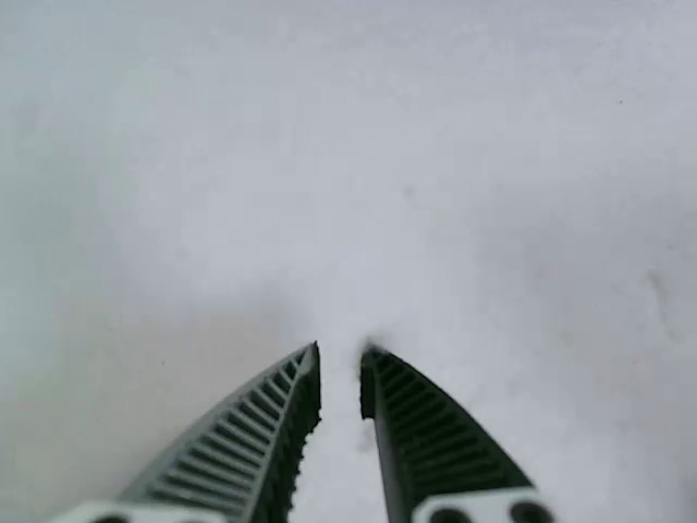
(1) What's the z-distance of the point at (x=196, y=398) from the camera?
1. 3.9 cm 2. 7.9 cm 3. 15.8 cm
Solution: 3
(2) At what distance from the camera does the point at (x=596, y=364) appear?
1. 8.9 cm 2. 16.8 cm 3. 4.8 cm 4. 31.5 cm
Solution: 2
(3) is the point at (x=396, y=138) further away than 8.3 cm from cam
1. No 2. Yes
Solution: 2
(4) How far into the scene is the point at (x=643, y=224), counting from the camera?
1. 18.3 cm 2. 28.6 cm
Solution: 1
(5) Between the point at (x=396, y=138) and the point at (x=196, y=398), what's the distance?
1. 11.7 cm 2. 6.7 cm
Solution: 1
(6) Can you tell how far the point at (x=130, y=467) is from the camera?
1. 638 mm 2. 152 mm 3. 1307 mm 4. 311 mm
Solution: 2
